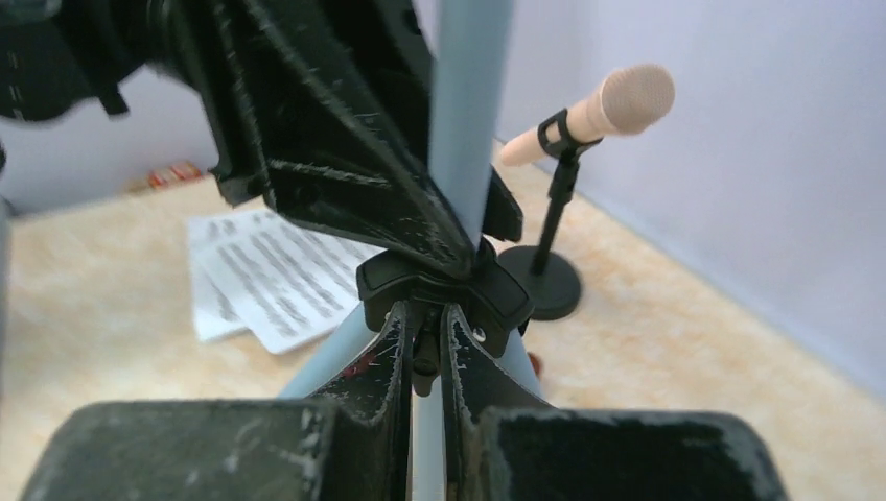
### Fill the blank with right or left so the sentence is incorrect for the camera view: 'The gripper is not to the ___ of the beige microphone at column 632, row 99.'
Left.

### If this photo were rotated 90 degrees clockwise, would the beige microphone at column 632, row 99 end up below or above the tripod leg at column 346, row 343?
Below.

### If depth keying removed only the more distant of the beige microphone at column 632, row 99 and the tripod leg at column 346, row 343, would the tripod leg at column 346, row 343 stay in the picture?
Yes.

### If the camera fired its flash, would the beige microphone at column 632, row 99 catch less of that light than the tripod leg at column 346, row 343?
Yes.

